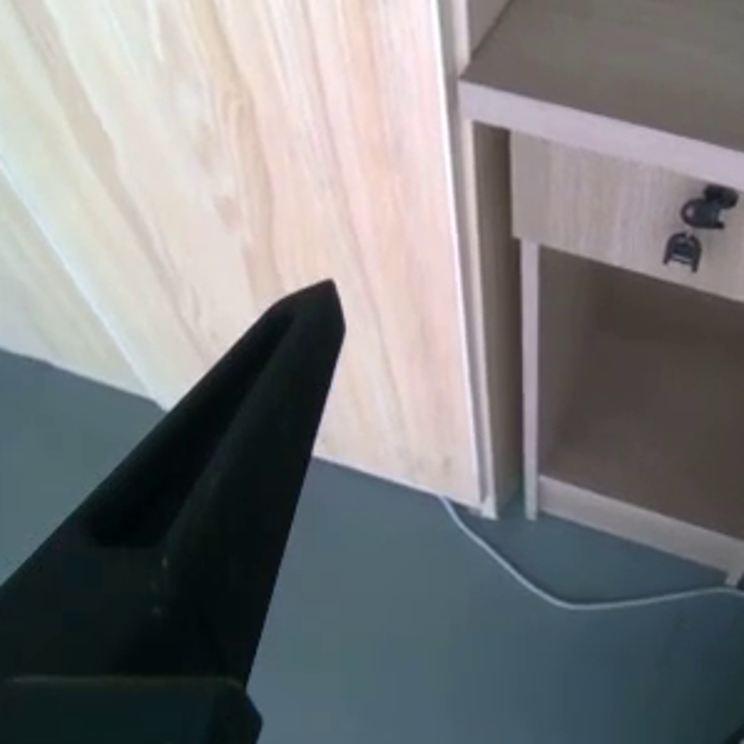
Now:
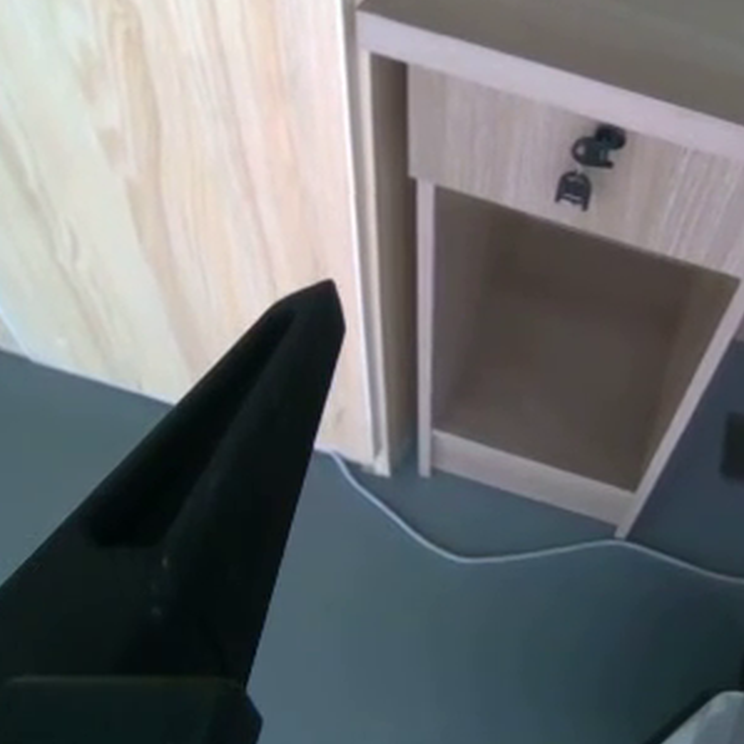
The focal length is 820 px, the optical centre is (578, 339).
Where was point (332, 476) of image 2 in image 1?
[439, 519]
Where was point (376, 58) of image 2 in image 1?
[479, 125]
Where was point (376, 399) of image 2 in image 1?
[483, 446]
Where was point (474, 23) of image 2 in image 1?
[576, 87]
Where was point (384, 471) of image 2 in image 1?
[491, 515]
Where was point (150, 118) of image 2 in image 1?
[263, 187]
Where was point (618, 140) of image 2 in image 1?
[729, 200]
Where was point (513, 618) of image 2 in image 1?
[622, 668]
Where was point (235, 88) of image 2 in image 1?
[341, 158]
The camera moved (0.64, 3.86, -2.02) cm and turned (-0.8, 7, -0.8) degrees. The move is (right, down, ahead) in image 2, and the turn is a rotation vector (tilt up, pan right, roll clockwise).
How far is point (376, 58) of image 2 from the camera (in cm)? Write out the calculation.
Same point in image 1: (479, 125)
Lens distortion: small
With the camera's turn undone = (479, 125) rotated by (0.8, -7, 0.8) degrees = (378, 106)
Parallax in y = 106 - 58 = 48 px
Pixels from centre = 106 - 339 = -233 px
Depth = (focal length * move down - pixels from centre * move ahead) / parallax = (820 * 3.86 - (-233) * (-2.02)) / 48 = (3165.2 - 470.66) / 48 = 2694.54 / 48 = 56.1 cm
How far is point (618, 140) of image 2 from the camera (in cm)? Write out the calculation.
Same point in image 1: (729, 200)
Lens distortion: small
With the camera's turn undone = (729, 200) rotated by (0.8, -7, 0.8) degrees = (629, 192)
Parallax in y = 192 - 140 = 52 px
Pixels from centre = 192 - 339 = -147 px
Depth = (focal length * move down - pixels from centre * move ahead) / parallax = (820 * 3.86 - (-147) * (-2.02)) / 52 = (3165.2 - 296.94) / 52 = 2868.26 / 52 = 55.2 cm
